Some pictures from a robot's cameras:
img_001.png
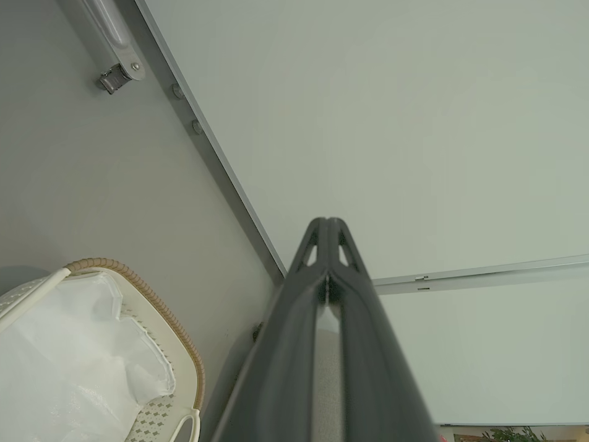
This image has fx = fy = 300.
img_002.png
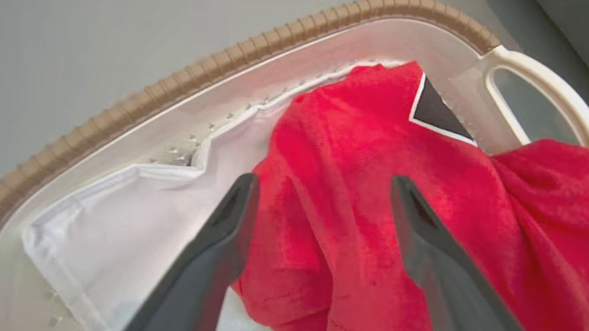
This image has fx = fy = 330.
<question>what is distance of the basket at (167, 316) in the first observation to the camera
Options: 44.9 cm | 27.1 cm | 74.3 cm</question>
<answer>44.9 cm</answer>
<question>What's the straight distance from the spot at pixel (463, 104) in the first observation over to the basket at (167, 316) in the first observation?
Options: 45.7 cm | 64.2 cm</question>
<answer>64.2 cm</answer>
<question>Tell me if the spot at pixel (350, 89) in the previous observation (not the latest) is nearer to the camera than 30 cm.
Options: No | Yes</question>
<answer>No</answer>
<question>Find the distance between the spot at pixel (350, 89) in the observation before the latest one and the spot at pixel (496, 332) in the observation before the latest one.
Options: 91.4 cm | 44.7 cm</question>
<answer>91.4 cm</answer>
